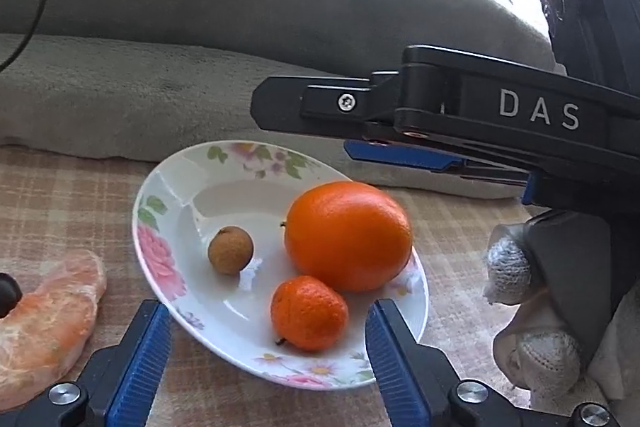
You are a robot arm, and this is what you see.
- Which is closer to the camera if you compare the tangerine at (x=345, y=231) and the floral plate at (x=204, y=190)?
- the tangerine
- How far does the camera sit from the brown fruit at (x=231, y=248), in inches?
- 9.3 in
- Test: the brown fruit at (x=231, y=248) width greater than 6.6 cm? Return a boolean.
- false
